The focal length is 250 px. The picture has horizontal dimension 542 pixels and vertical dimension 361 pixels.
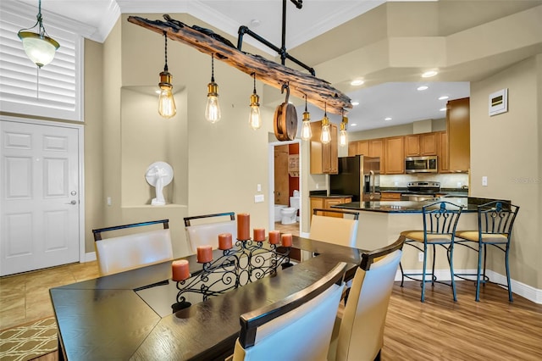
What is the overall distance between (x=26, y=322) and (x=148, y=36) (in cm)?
309

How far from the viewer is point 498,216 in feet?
9.16

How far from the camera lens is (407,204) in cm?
335

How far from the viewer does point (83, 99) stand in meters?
3.55

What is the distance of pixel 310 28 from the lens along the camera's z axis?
10.5ft

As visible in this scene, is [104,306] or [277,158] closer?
[104,306]

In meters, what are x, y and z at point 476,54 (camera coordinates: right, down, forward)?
(2.05, -1.25, 2.46)

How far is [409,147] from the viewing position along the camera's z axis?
6.16 m

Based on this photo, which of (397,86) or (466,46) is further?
(397,86)

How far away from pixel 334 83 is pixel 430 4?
120 cm

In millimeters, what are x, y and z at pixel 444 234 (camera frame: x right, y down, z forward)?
(1834, 569, 2609)

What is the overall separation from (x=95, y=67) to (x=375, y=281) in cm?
449

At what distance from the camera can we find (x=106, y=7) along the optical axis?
3043 mm

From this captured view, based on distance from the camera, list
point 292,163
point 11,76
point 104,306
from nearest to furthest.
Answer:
point 104,306, point 11,76, point 292,163

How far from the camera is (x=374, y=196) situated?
5785mm

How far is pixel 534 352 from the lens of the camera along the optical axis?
1.75m

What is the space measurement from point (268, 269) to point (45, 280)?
10.6ft

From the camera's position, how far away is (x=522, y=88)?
2.59 m

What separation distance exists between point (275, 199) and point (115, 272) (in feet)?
20.9

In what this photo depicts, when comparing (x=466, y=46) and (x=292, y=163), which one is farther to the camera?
(x=292, y=163)

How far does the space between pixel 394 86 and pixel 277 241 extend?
3.42 metres

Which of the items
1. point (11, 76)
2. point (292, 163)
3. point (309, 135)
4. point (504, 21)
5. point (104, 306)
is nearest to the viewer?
point (104, 306)

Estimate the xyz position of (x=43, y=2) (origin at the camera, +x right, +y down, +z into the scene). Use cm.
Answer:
(-276, -217, 300)
